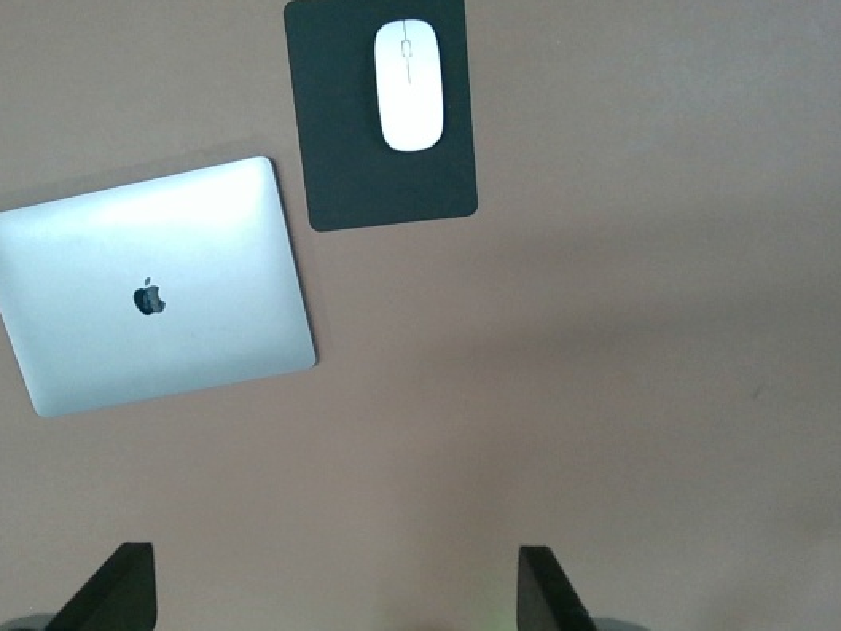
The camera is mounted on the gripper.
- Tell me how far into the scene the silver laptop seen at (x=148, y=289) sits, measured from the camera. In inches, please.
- 24.1 in, roughly.
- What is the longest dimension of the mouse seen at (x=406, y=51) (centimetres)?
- 11.2 cm.
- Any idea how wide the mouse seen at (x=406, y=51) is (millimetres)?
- Around 57 mm, I'd say.
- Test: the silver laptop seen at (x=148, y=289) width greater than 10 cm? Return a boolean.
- True
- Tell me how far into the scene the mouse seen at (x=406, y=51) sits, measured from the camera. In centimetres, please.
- It's 54.6 cm away.
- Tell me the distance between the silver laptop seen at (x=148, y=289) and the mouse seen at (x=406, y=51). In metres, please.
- About 0.332 m.
